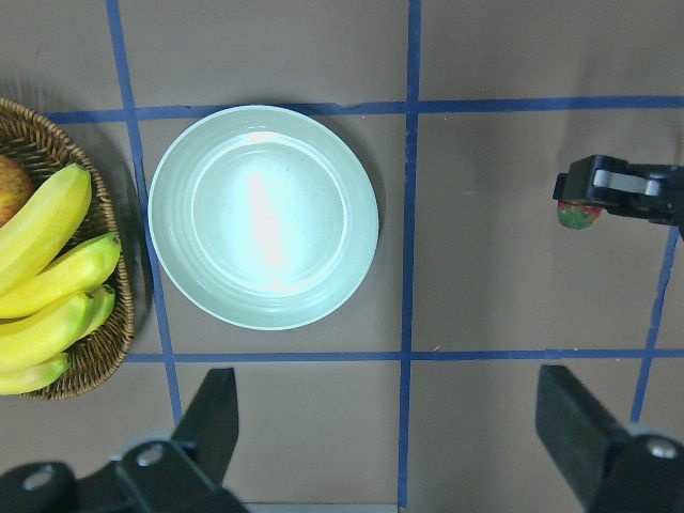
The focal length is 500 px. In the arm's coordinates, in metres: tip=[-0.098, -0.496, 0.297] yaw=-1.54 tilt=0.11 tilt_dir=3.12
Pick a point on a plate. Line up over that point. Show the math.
Plate: at (262, 208)
Spot straight below the gripper: (373, 198)
Error right in the picture ≈ -0.097 m
Error up in the picture ≈ -0.011 m
Picture right, in the arm's axes = (cos(yaw), sin(yaw)) = (cos(-1.54), sin(-1.54)) = (0.031, -1.000)
Picture up, in the arm's axes = (-sin(yaw), cos(yaw)) = (1.000, 0.031)
Move = error right * picture right + error up * picture up = -0.097 * (0.031, -1.000) + (-0.011) * (1.000, 0.031) = (-0.014, 0.097) m
New position = tip + move = (-0.098, -0.496) + (-0.014, 0.097) = (-0.112, -0.399) m
Length of the move = sqrt((-0.014)^2 + 0.097^2) = 0.098 m
Lined up to begin with (within 0.02 m)? 0.098 >= 0.02, so no
